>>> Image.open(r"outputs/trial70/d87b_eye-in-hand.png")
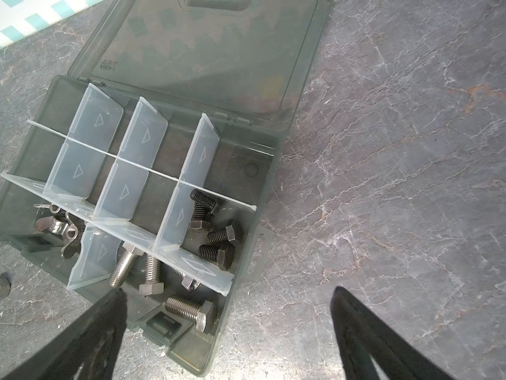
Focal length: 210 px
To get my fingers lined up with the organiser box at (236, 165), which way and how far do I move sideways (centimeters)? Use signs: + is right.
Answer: 1.1
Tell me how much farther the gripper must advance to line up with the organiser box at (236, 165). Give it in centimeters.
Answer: 16.0
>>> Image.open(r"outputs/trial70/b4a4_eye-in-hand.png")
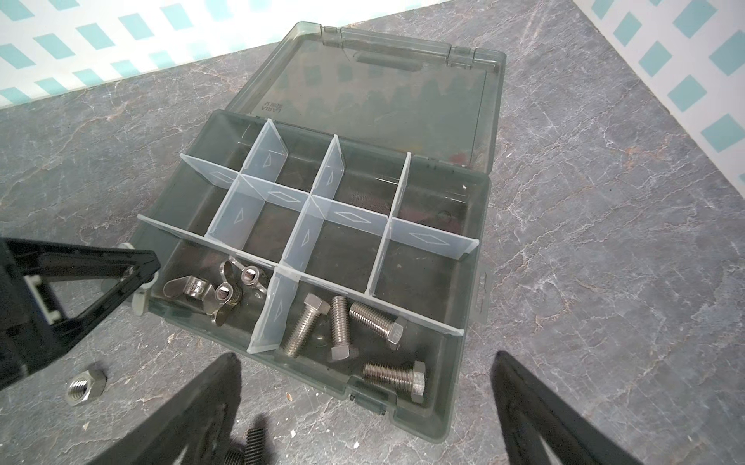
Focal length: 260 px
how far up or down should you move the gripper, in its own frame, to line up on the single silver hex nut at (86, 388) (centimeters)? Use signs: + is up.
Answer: -14.3
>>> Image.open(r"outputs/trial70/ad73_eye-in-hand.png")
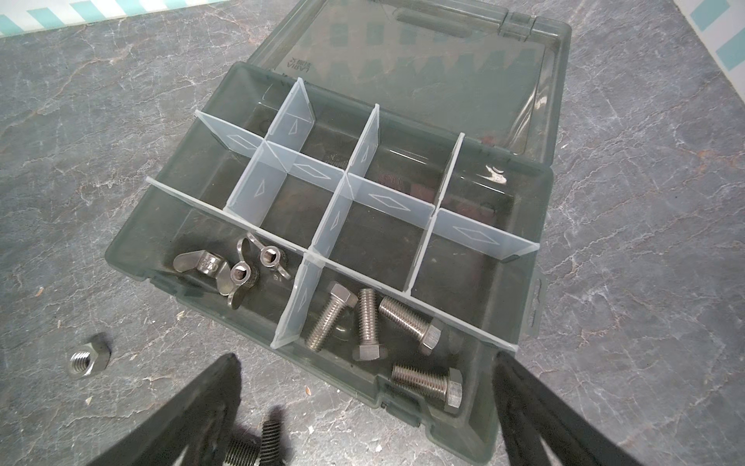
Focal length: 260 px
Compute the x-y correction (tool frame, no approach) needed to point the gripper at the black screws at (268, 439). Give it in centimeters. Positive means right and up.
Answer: (-6.9, -12.9)
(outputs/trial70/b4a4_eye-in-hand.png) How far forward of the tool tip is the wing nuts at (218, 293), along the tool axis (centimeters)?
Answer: 12.9
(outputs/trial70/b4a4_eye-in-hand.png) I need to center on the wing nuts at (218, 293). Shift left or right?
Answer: left
